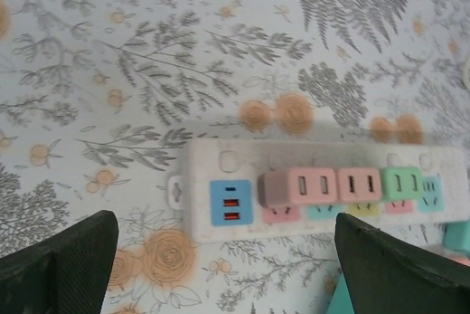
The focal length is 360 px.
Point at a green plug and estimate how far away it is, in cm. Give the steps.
Location: (401, 183)
Edges: (401, 167), (403, 200)
Span in the image = sqrt((403 - 401)^2 + (200 - 167)^2) = 33 px
Physical span: about 2.6 cm
Distance from the camera = focal length * physical span / span in the image = 360 * 2.6 / 33 = 28.4 cm
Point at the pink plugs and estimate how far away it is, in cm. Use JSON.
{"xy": [314, 185], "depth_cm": 24.2}
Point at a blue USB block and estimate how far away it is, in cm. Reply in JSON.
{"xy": [230, 202], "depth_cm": 26.8}
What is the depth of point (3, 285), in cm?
7.5
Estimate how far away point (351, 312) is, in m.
0.28
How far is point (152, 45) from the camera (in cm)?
29.2
